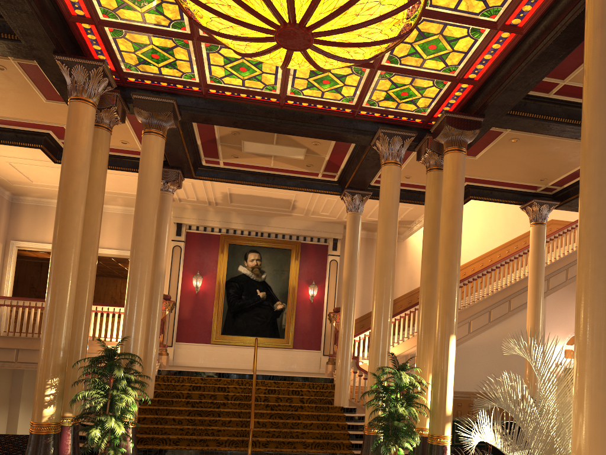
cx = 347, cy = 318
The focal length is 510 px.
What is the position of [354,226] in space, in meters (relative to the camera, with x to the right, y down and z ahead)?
(0.22, -2.14, 11.89)

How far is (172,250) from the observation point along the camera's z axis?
15791mm

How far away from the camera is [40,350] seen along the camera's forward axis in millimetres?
6900

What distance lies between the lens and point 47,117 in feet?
31.7

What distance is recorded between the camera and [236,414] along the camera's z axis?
35.5ft

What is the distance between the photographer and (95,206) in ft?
26.0

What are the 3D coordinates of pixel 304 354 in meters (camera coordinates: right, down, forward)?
(-1.23, 1.13, 16.42)

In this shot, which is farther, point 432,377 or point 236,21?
point 432,377

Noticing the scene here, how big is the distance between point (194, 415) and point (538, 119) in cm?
836

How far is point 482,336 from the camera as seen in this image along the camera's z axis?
13785 millimetres

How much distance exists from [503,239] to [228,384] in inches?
442

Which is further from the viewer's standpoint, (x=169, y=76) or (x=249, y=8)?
(x=169, y=76)

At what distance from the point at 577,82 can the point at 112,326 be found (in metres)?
18.6

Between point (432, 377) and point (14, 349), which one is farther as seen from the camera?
point (14, 349)

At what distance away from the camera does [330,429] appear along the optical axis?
427 inches

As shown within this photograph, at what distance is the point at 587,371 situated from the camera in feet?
10.1

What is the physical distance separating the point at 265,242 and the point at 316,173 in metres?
5.02

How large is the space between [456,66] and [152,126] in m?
4.70

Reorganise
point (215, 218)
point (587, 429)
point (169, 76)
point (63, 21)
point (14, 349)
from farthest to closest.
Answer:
point (215, 218) > point (14, 349) > point (169, 76) > point (63, 21) > point (587, 429)

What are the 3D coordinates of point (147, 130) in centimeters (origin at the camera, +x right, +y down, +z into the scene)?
(-314, -297, 810)

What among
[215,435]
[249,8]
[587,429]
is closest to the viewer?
[587,429]

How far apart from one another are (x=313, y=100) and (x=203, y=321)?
30.1 ft

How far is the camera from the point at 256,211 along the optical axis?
15.6 metres
